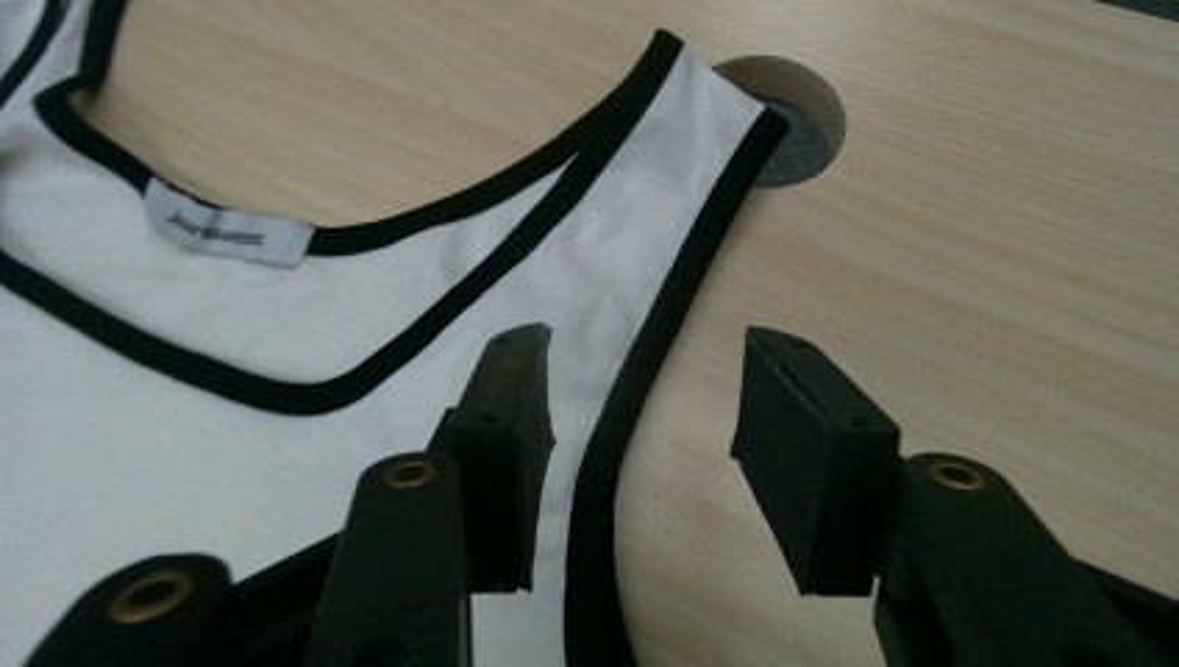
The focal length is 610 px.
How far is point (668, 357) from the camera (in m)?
0.167
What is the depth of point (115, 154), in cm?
20.0
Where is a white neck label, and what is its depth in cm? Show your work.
Pixel: (226, 220)
Opposite edges: (215, 255), (229, 210)
Span in pixels = sqrt((229 - 215)**2 + (255 - 210)**2) = 47 px
Actual span ~ 1.5 cm
Depth = focal length * actual span / span in pixels = 610 * 1.5 / 47 = 19.5 cm
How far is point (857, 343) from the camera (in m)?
0.166
